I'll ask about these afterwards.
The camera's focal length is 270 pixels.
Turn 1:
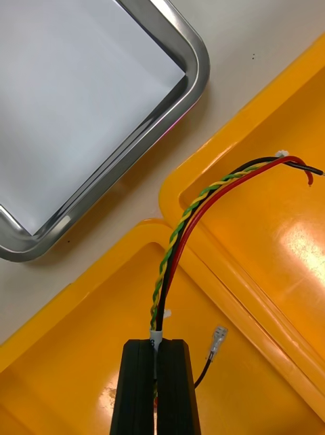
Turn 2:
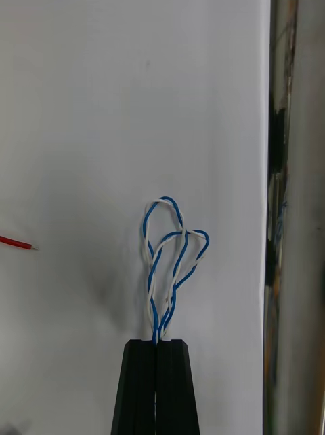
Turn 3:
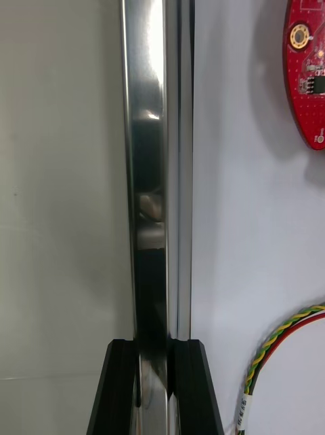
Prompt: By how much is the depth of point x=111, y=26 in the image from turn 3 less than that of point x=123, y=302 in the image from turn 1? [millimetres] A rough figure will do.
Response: 193 mm

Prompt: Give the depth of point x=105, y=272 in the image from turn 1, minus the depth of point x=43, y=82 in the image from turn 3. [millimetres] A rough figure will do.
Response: 118 mm

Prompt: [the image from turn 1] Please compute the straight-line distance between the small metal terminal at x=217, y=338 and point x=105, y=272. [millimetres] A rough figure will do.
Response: 153 mm

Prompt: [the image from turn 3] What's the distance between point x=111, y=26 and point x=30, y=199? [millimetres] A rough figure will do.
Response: 66 mm

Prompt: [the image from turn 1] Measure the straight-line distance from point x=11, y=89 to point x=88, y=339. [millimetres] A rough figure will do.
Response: 259 mm

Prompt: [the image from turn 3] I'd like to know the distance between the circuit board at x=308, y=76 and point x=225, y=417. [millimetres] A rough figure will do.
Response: 157 mm

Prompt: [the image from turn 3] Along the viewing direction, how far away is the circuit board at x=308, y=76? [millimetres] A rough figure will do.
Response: 80 mm

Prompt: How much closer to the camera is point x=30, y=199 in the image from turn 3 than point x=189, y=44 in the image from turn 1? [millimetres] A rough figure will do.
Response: 109 mm

